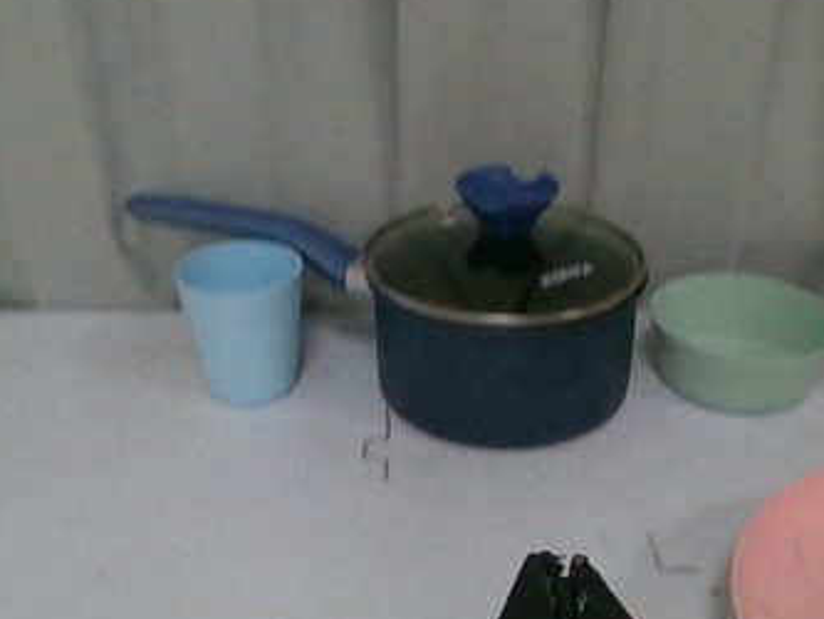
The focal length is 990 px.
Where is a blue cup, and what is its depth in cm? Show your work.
Location: (236, 283)
Edge pixels: (238, 241), (238, 404)
Size in pixels = 404 - 241 = 163 px
Actual size ≈ 10.2 cm
Depth = focal length * actual size / size in pixels = 990 * 10.2 / 163 = 62.0 cm
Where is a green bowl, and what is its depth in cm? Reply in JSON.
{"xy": [721, 357], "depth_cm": 58.7}
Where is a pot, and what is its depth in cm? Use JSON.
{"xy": [456, 375], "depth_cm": 54.8}
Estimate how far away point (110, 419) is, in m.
0.599
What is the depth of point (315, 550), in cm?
50.0
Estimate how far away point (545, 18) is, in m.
0.584
